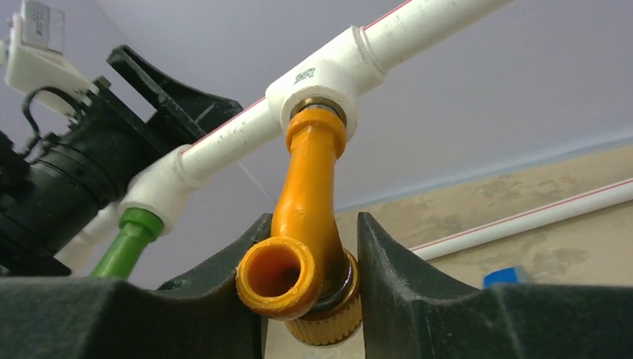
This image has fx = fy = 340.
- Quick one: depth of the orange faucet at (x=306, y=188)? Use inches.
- 4.6 inches
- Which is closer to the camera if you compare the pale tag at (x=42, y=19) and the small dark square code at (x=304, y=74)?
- The small dark square code
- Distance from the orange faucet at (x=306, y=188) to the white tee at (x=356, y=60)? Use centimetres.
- 8.2 centimetres
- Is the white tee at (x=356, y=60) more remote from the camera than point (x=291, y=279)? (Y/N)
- Y
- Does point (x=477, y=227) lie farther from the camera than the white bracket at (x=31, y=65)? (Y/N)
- Y
